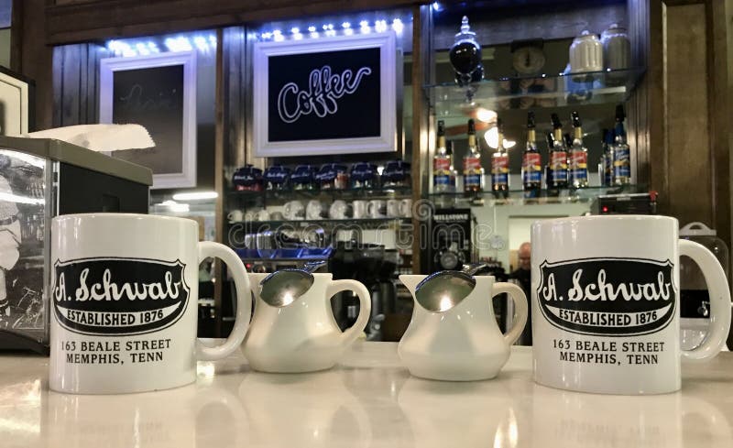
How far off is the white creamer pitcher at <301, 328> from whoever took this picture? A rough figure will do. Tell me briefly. The depth of the white creamer pitcher at <301, 328> is 61 centimetres.
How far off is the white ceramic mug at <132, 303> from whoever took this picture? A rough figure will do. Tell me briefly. The depth of the white ceramic mug at <132, 303> is 58 centimetres.
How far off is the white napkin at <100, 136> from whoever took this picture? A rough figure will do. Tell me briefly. The depth of the white napkin at <100, 136> is 71 centimetres.
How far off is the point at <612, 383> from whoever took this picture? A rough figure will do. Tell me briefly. The depth of the point at <612, 383> is 57 centimetres.
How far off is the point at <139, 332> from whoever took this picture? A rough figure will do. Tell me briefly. The depth of the point at <139, 332> is 58 centimetres.
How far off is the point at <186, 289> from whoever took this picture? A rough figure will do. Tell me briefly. The depth of the point at <186, 289> is 59 centimetres.
